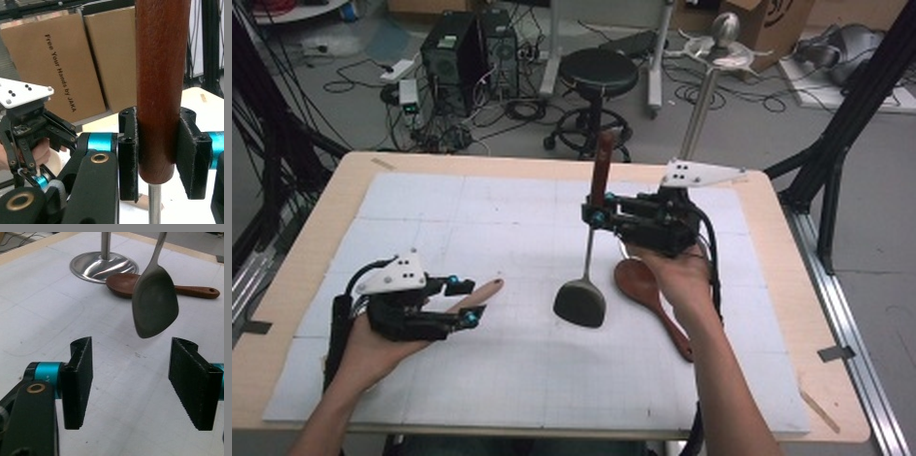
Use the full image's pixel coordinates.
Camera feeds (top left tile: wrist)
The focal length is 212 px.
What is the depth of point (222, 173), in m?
0.067
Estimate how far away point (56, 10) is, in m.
1.087
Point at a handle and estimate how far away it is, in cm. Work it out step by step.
Pixel: (160, 87)
Edges: (137, 92), (181, 92)
Size in the image = 181 - 137 = 44 px
Actual size: about 1.8 cm
Depth = focal length * actual size / size in the image = 212 * 1.8 / 44 = 8.7 cm
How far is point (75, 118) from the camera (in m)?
2.079
